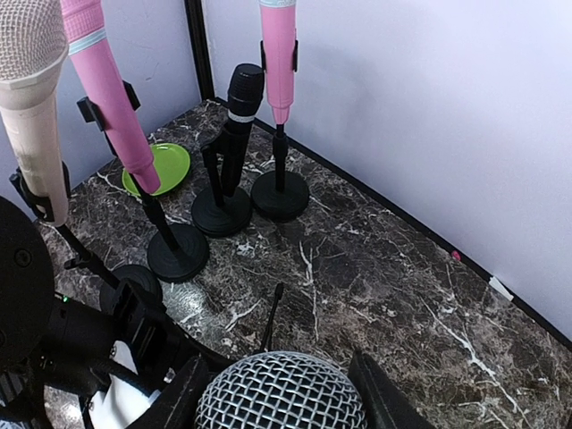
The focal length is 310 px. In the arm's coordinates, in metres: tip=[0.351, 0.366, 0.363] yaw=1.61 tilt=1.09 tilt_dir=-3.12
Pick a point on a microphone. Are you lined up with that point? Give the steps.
Microphone: pixel (90, 51)
Spot straight below the gripper: (278, 370)
Offset right in the picture ~ -0.146 m
Offset up in the picture ~ 0.198 m
Picture right, in the arm's axes = (cos(yaw), sin(yaw)) = (cos(1.61), sin(1.61)) = (-0.039, 0.999)
Picture up, in the arm's axes = (-sin(yaw), cos(yaw)) = (-0.999, -0.039)
Move = offset right * picture right + offset up * picture up = -0.146 * (-0.039, 0.999) + 0.198 * (-0.999, -0.039) = (-0.192, -0.154) m
Goal = tip + move = (0.351, 0.366) + (-0.192, -0.154) = (0.159, 0.212) m
Distance to move = sqrt((-0.192)**2 + (-0.154)**2) = 0.246 m
Lined up (within 0.02 m)? 0.246 >= 0.02, so no
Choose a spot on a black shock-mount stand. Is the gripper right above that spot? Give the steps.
Black shock-mount stand: pixel (177, 250)
Spot straight below the gripper: (278, 370)
Offset right in the picture ~ -0.161 m
Offset up in the picture ~ 0.229 m
Picture right, in the arm's axes = (cos(yaw), sin(yaw)) = (cos(1.61), sin(1.61)) = (-0.039, 0.999)
Picture up, in the arm's axes = (-sin(yaw), cos(yaw)) = (-0.999, -0.039)
Move = offset right * picture right + offset up * picture up = -0.161 * (-0.039, 0.999) + 0.229 * (-0.999, -0.039) = (-0.222, -0.170) m
Goal = tip + move = (0.351, 0.366) + (-0.222, -0.170) = (0.129, 0.196) m
Distance to move = sqrt((-0.222)**2 + (-0.170)**2) = 0.280 m
Lined up (within 0.02 m)? 0.280 >= 0.02, so no
